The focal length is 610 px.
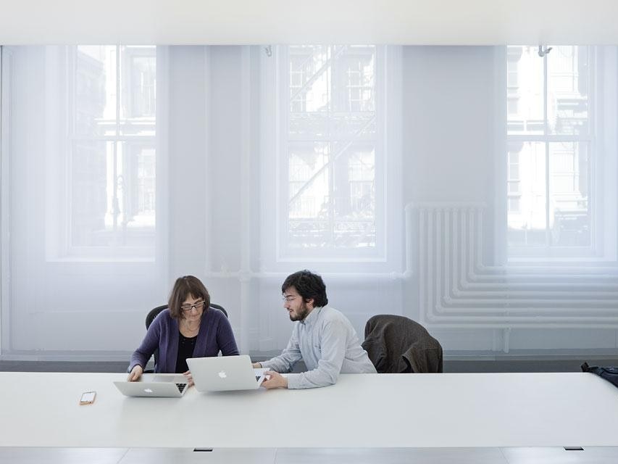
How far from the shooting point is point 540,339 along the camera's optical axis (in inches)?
197

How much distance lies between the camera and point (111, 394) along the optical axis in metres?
2.45

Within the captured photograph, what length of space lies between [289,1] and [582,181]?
2.94 m

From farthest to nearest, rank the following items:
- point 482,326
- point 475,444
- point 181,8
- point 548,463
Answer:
point 482,326 > point 181,8 > point 548,463 > point 475,444

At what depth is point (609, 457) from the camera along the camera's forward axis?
285 cm

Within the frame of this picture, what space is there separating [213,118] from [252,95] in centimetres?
37

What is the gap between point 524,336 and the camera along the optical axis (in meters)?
5.00

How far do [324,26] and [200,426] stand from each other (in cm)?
291

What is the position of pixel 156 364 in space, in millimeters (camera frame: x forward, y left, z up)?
(3077, 759, -660)

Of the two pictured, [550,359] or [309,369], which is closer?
[309,369]

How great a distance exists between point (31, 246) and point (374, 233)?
2809 millimetres

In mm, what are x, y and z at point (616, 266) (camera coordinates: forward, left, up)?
(4995, -2538, -284)

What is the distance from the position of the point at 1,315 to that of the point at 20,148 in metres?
1.37

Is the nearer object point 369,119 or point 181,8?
point 181,8

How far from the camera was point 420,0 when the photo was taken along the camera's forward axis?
354cm

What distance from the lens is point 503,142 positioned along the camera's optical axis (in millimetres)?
4934

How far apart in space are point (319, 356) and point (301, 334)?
0.49 feet

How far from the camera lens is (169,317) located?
304 cm

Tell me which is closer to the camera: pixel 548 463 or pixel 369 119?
pixel 548 463

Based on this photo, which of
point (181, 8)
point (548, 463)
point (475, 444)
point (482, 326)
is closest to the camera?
point (475, 444)

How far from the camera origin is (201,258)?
5028mm

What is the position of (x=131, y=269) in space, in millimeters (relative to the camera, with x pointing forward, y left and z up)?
(5070, 1458, -307)

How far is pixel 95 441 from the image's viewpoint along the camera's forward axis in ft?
6.52
